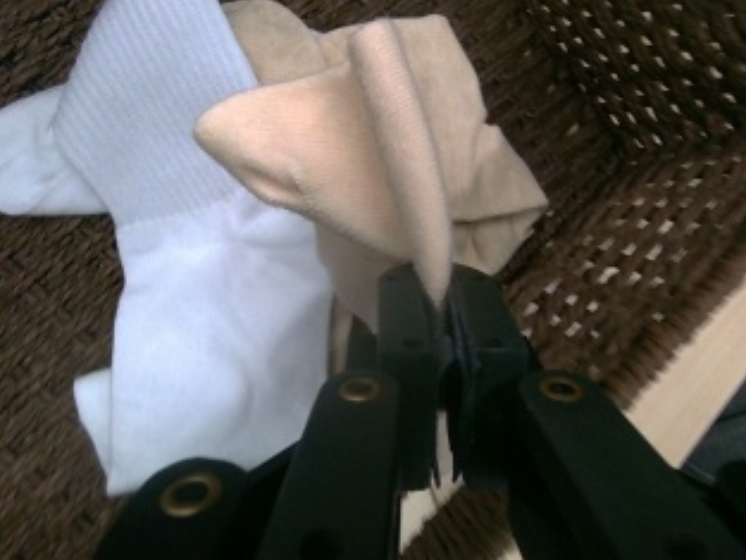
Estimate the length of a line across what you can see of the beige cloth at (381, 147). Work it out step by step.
Real size ≈ 13.3 cm
Edge pixels: (270, 22), (490, 270)
Size in pixels = √((490 − 270)² + (270 − 22)²) = 332 px
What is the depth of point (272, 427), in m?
0.193
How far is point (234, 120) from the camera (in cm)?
10.6
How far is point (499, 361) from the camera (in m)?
0.078
